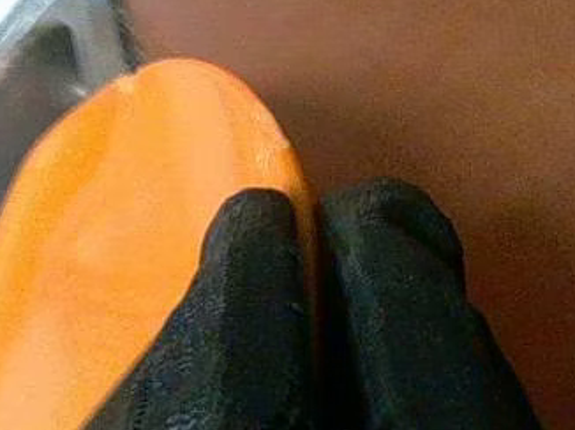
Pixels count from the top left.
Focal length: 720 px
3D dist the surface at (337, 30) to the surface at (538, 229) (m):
0.10
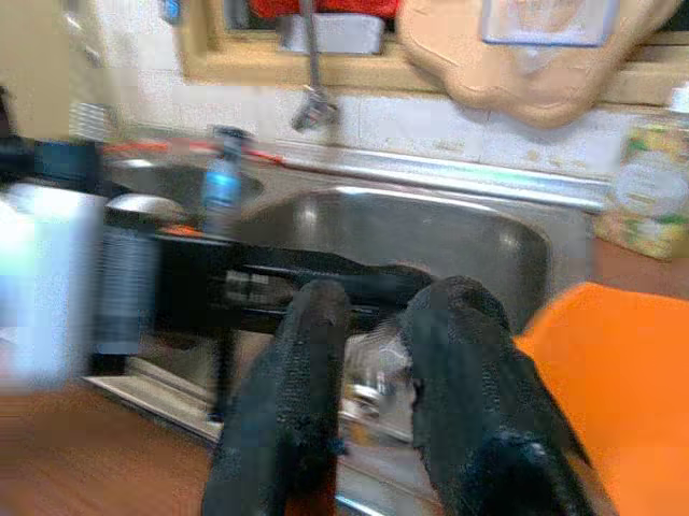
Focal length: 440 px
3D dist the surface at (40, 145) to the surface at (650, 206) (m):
0.47
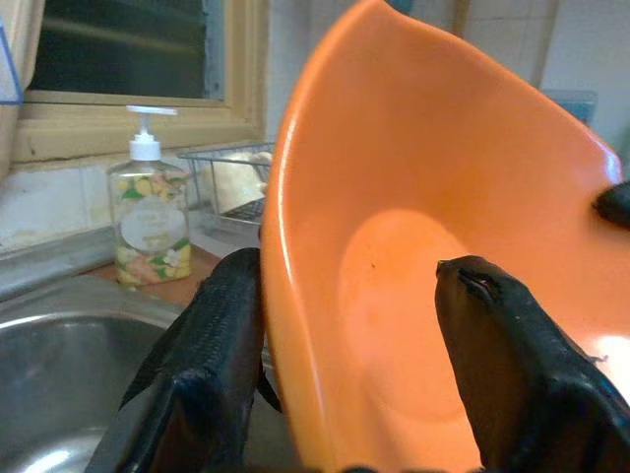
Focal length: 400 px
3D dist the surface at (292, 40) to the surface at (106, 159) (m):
0.49
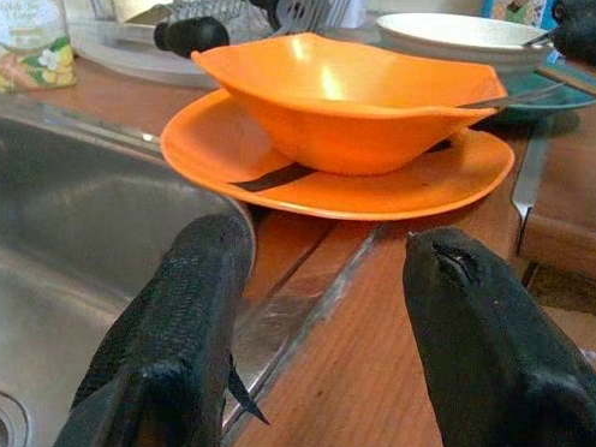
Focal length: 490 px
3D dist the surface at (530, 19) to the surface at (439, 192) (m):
0.47
